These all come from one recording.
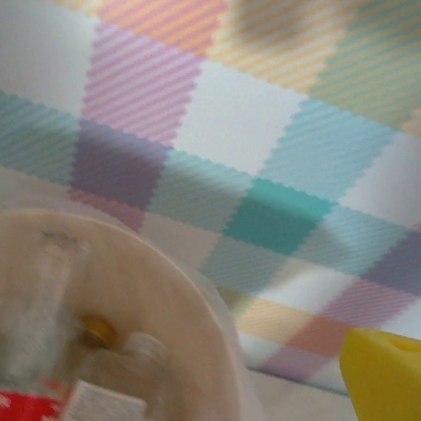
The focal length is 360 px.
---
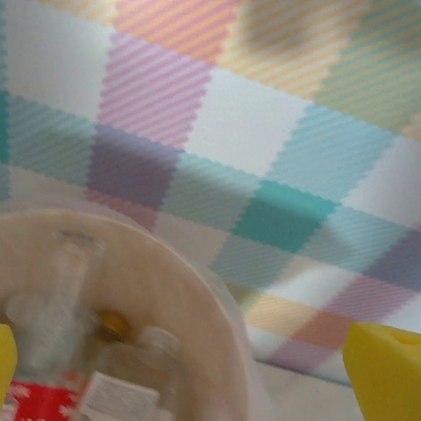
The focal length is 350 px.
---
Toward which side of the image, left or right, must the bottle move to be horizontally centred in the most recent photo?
right
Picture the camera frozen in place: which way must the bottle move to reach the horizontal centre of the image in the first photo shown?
right
